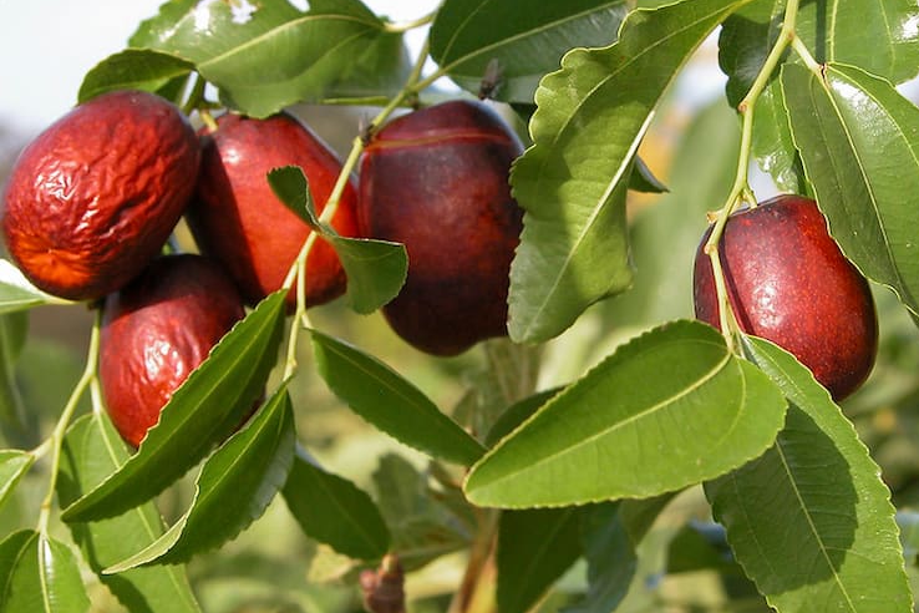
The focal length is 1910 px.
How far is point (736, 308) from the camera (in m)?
0.236
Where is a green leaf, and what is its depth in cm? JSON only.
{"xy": [593, 162], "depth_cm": 23.9}
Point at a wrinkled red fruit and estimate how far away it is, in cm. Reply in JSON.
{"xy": [446, 221], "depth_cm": 26.1}
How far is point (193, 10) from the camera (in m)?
0.269
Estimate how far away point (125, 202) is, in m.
0.251
